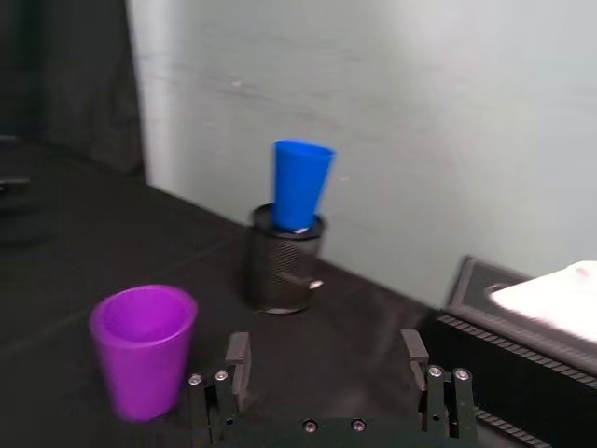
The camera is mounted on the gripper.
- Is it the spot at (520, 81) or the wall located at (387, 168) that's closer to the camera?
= spot at (520, 81)
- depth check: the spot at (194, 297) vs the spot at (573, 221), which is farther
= spot at (573, 221)
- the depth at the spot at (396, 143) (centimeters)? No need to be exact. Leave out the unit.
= 69
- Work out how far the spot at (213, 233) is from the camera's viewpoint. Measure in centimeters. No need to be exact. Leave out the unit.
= 55
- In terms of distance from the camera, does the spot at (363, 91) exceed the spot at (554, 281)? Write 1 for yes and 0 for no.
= 1
